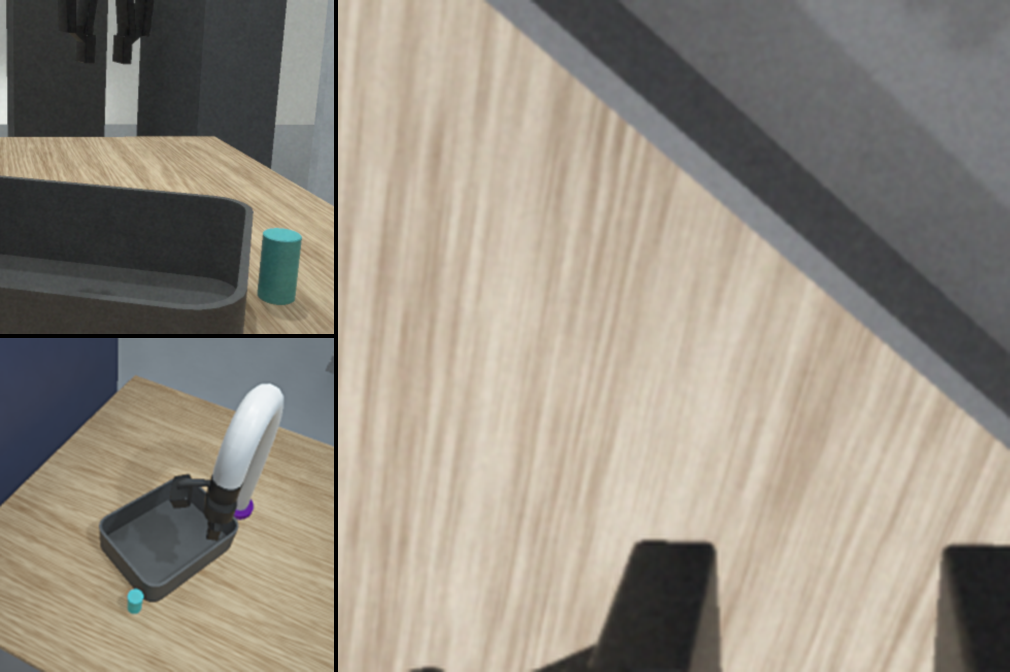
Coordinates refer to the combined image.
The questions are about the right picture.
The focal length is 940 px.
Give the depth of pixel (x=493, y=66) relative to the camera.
11.1 in.
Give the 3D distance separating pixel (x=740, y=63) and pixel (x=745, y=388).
3.9 in.
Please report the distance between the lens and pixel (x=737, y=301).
11.6 in.
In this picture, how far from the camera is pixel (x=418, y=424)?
12.8 in.
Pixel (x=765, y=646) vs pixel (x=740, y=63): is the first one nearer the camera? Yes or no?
No.
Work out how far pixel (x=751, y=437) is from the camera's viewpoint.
12.2 in.
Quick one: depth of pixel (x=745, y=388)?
12.0 in.
